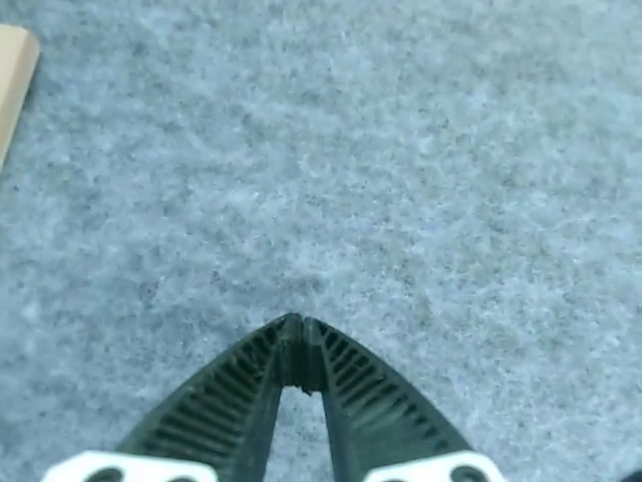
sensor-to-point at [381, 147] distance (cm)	15.4
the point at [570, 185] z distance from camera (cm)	15.3
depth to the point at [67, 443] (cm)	12.8
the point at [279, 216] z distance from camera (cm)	14.6
